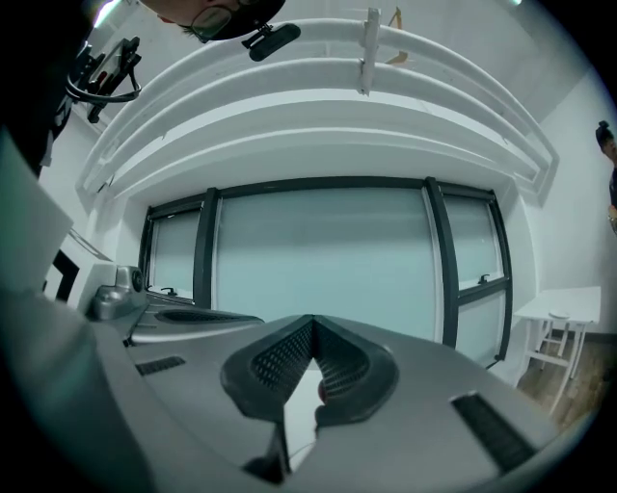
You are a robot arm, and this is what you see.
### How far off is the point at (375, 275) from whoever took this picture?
86.4 centimeters

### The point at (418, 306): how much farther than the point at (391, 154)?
11.9 centimeters

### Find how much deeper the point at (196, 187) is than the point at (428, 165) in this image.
15.9 centimeters

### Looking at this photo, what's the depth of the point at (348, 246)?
90.1 centimeters

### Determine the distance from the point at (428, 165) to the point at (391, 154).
30.4 centimeters

